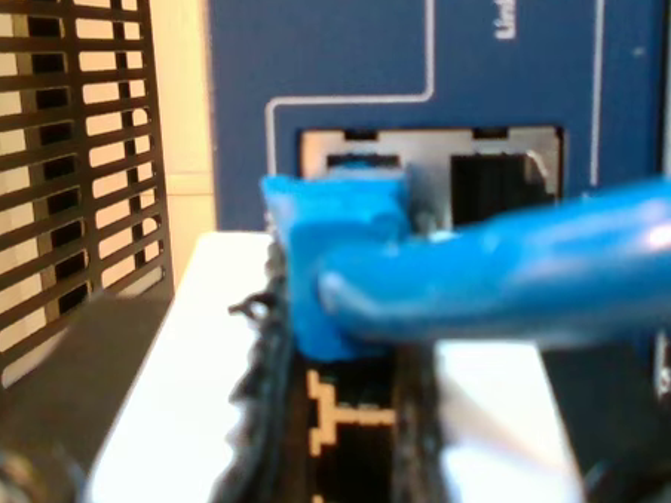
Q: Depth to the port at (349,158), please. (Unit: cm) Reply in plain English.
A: The estimated depth of the port at (349,158) from the camera is 9.7 cm.
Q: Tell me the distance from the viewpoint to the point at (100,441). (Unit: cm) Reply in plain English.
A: In this image, the depth of the point at (100,441) is roughly 7.1 cm.
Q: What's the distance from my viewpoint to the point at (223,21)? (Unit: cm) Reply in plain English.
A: Along the camera's viewing axis, the point at (223,21) is 9.5 cm out.
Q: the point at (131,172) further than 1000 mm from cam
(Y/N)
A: N
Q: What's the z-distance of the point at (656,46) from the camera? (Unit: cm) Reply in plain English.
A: Measured from the camera, the point at (656,46) is 8.9 cm away.
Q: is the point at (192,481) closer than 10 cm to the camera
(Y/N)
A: Y
